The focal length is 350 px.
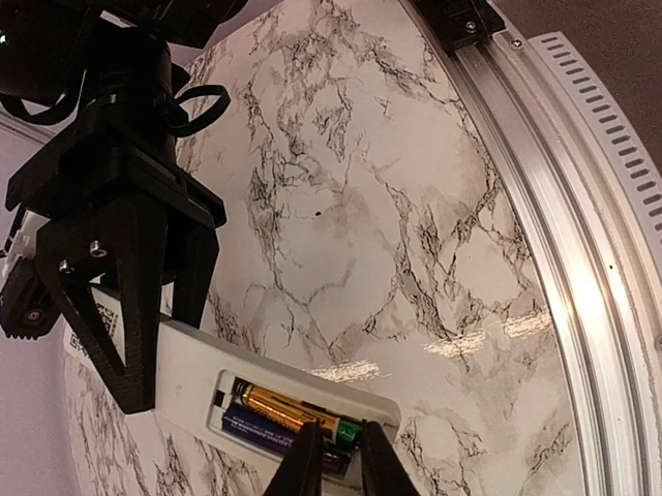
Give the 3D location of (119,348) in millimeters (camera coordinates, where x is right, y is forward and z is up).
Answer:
(-87, 118, -37)

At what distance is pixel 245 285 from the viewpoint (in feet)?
1.050

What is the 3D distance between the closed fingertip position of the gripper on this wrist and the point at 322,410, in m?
0.012

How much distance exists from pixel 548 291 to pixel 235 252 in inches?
10.91

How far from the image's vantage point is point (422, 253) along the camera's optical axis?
25.4cm

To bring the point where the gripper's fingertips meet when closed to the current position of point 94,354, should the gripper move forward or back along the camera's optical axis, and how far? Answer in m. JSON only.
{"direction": "forward", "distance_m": 0.018}

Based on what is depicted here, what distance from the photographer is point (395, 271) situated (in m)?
0.260

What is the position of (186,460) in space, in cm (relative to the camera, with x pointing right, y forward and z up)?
(-16.1, 30.5, -21.9)

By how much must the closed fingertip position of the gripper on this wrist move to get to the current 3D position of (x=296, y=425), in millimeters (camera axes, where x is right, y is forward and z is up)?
(-14, 8, -1)

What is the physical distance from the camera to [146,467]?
0.330 m

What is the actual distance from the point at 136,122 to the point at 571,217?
27.2 centimetres

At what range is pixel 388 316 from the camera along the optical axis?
0.835ft

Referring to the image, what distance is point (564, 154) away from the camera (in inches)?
8.67

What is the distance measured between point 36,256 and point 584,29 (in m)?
0.439

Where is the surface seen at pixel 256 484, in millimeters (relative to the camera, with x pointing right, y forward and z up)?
(-74, 265, -208)

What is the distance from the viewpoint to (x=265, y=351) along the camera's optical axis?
0.293m

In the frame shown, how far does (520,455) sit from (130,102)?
0.307 metres

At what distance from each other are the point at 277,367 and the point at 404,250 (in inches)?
6.69

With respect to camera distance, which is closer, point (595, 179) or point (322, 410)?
point (322, 410)

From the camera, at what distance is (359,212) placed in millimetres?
286

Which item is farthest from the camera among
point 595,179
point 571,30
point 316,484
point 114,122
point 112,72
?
point 571,30

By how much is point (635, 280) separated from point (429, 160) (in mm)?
184

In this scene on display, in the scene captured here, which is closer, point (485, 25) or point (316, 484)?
point (316, 484)

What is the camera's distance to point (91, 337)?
0.365 feet

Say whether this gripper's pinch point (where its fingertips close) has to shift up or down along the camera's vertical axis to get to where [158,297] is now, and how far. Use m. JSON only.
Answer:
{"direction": "up", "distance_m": 0.038}

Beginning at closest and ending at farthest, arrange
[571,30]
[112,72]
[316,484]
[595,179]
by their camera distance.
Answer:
1. [316,484]
2. [112,72]
3. [595,179]
4. [571,30]

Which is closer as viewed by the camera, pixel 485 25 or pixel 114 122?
pixel 114 122
